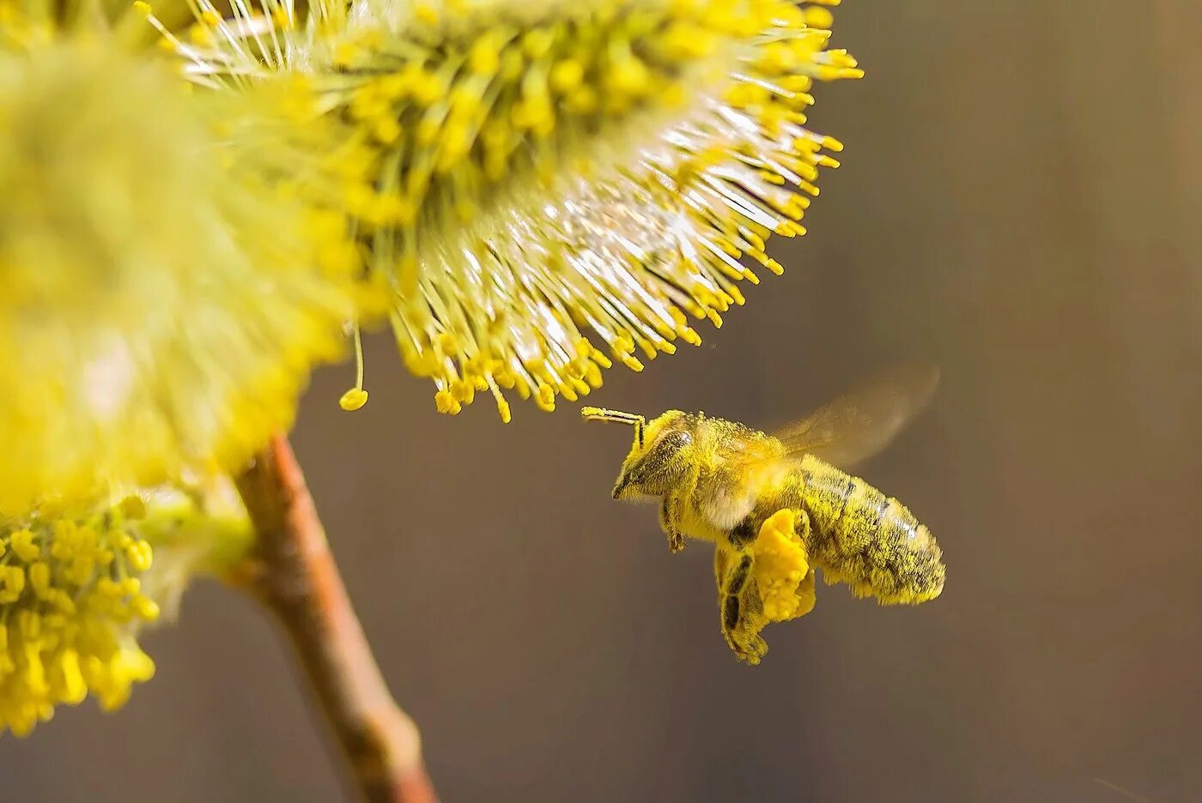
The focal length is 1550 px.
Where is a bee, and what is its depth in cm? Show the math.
Position in the image: (787, 503)
Edge pixels: (615, 485), (931, 535)
Size in pixels = sqrt((931 - 615)^2 + (535 - 485)^2) = 320 px
Physical size ≈ 1.2 cm
Distance = focal length * physical size / size in pixels = 1550 * 1.2 / 320 = 5.8 cm
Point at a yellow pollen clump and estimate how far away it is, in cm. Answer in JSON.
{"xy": [781, 569], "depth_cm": 5.7}
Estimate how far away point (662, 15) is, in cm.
4.7
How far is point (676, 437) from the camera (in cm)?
5.8
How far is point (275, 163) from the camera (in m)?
0.045
